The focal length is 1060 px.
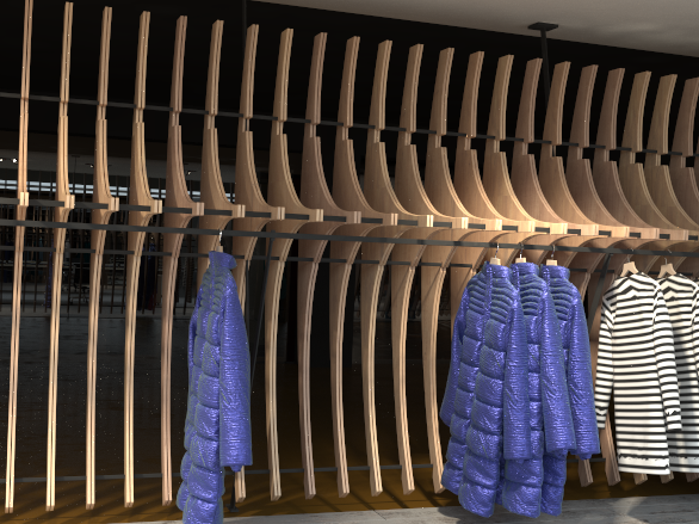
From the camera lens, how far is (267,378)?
18.5 ft

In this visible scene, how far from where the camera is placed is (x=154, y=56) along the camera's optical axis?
8851 millimetres

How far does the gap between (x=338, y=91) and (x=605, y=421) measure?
5431mm

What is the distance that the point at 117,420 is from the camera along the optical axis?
8230mm

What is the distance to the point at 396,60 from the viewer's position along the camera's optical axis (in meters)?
8.44

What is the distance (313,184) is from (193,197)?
6.90 meters

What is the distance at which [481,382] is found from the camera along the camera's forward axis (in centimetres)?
519

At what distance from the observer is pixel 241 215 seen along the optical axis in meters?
4.77

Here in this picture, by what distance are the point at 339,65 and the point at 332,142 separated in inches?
143

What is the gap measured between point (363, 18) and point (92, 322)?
9.44 feet

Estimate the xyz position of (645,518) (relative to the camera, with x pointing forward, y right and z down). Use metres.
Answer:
(5.61, 1.59, 1.38)

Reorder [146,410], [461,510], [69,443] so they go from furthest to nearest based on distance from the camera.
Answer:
[146,410]
[69,443]
[461,510]

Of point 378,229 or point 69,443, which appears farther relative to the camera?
point 69,443

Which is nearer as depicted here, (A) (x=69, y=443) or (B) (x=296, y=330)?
(A) (x=69, y=443)

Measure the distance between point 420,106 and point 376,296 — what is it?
18.5 ft

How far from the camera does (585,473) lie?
6.01 metres

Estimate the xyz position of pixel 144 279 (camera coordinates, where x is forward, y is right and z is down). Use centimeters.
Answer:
(1216, -232, 20)

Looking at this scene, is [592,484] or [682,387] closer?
[682,387]

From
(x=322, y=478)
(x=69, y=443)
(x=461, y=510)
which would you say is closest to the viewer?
(x=461, y=510)

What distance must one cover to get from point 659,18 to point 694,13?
223 millimetres

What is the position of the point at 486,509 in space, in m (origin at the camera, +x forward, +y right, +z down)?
(5.16, 0.67, 1.21)

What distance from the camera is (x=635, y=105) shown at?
630 cm

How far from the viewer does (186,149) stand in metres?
12.3
